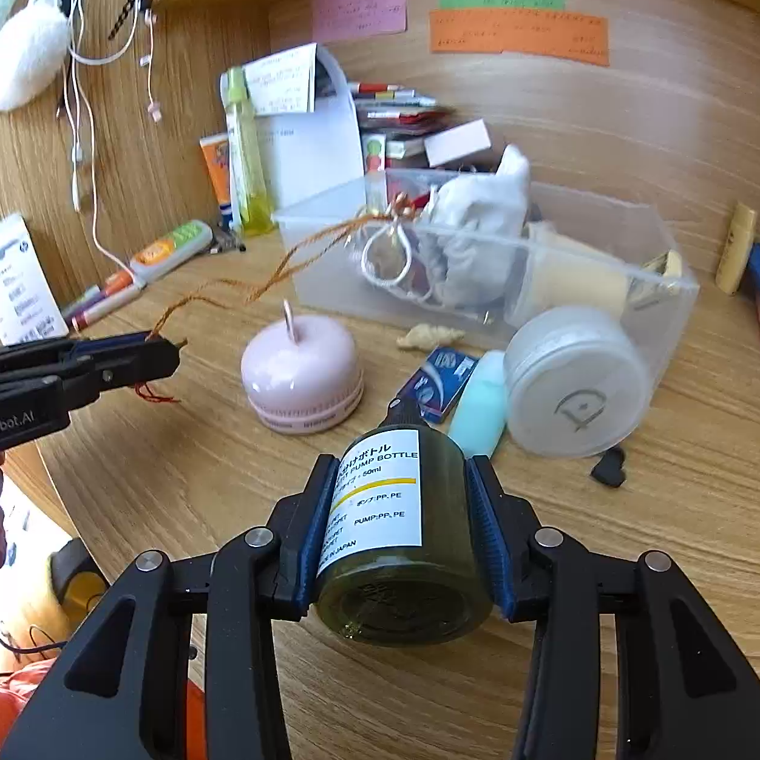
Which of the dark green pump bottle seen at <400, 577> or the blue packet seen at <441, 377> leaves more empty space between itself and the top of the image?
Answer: the dark green pump bottle
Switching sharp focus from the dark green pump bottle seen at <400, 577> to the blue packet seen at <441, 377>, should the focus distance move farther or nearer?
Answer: farther
